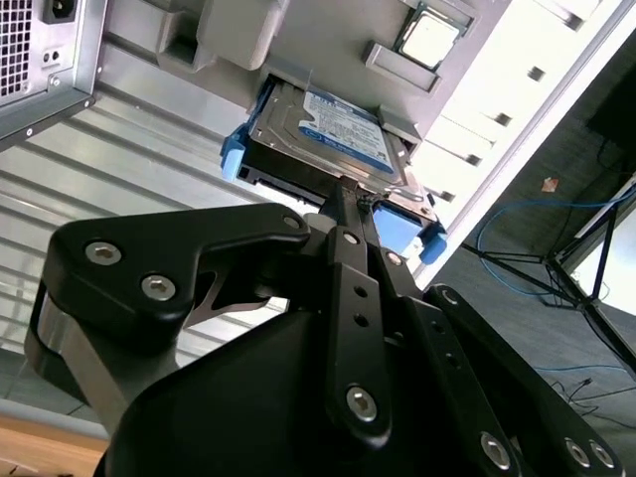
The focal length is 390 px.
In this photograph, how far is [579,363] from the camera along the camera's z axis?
1.670 meters

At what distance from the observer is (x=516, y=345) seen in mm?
1616

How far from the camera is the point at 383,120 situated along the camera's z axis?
0.290 meters

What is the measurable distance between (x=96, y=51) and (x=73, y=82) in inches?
1.29

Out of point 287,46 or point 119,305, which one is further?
point 287,46

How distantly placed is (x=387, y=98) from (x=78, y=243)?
27.8 cm

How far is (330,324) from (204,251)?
3.2 cm

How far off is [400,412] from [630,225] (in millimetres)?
1413

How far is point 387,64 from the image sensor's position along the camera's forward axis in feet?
0.946

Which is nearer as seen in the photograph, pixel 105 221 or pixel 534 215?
pixel 105 221

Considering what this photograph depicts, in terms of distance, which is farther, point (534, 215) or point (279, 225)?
point (534, 215)

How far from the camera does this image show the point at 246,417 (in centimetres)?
6.1

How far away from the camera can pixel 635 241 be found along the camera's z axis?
1.186m

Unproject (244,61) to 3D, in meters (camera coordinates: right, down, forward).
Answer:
(-0.031, -0.075, 0.168)

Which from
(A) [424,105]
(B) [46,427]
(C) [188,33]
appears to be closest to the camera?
(C) [188,33]

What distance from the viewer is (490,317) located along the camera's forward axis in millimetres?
1541

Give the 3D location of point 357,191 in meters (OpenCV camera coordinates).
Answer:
(0.020, -0.022, 0.191)

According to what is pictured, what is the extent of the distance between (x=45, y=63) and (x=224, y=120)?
0.413ft

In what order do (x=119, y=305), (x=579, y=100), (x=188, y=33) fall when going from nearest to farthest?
(x=119, y=305) < (x=188, y=33) < (x=579, y=100)

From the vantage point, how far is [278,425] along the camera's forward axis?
62mm

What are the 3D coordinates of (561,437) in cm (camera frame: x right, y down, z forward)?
(5.0, 4.1, 7.9)

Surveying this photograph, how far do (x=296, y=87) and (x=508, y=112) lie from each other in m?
0.177

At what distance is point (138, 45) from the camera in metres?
0.299
